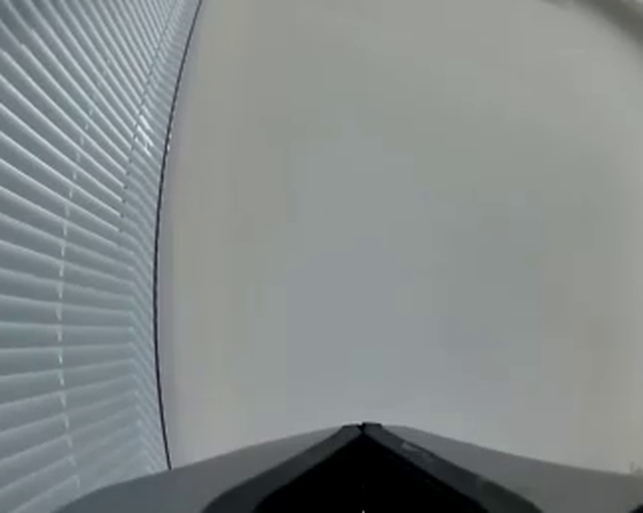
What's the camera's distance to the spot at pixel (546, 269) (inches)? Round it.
19 in

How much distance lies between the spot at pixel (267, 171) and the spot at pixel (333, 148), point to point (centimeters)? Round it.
13 cm

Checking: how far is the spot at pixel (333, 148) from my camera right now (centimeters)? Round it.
55 cm

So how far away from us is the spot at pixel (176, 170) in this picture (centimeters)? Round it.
53 cm

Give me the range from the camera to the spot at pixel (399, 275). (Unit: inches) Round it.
20 in

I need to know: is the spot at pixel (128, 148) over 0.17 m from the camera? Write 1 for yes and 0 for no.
1

